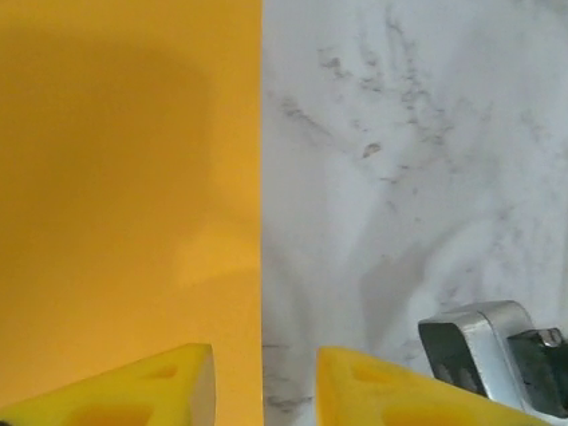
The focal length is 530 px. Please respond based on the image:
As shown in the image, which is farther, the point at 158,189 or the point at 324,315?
the point at 324,315

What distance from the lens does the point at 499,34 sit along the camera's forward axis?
345 millimetres

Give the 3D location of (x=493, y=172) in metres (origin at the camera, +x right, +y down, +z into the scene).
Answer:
(0.140, -0.027, 0.357)

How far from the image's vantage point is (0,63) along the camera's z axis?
10.4 cm

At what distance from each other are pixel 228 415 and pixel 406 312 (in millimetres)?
137

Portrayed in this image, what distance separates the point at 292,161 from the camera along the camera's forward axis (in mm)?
186

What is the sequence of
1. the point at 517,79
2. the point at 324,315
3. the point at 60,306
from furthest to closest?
the point at 517,79 → the point at 324,315 → the point at 60,306

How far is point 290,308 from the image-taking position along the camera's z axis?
0.192 meters

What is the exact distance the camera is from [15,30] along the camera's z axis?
105mm

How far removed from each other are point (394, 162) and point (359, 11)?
0.231ft

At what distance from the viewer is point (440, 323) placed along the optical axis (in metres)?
0.180

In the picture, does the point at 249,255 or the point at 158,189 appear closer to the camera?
the point at 158,189

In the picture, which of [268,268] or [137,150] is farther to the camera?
[268,268]

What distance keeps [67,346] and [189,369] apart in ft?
0.177

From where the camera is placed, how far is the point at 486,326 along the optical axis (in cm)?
16.2

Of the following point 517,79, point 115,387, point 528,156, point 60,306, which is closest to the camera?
point 115,387

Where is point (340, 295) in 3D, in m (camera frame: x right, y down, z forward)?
(0.023, 0.034, 0.218)

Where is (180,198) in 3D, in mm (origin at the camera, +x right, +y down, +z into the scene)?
(-28, -4, 138)

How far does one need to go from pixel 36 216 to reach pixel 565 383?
146 millimetres

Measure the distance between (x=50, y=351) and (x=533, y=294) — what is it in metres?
0.445

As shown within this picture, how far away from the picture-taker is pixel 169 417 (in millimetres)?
65

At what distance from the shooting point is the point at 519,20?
1.232 feet

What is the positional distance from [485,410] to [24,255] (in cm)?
9.3
